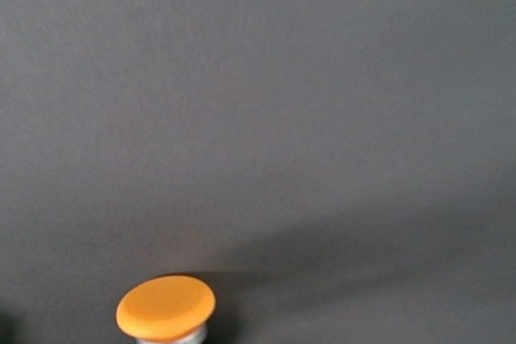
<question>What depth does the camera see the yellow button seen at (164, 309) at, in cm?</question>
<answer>The depth is 20.7 cm.</answer>
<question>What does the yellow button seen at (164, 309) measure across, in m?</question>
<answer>0.037 m or so.</answer>
